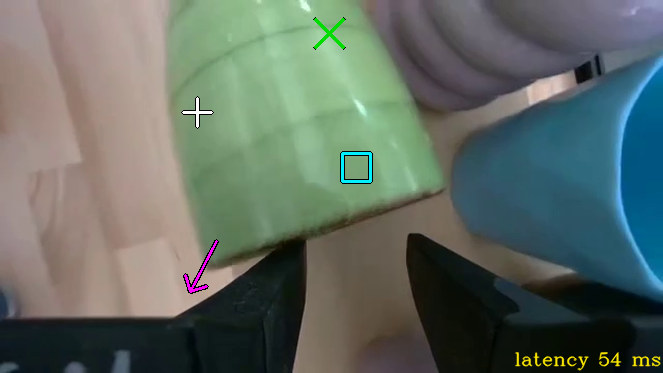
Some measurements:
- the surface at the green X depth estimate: 3.8in
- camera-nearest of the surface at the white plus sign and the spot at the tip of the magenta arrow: the surface at the white plus sign
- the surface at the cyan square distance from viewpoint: 3.4in
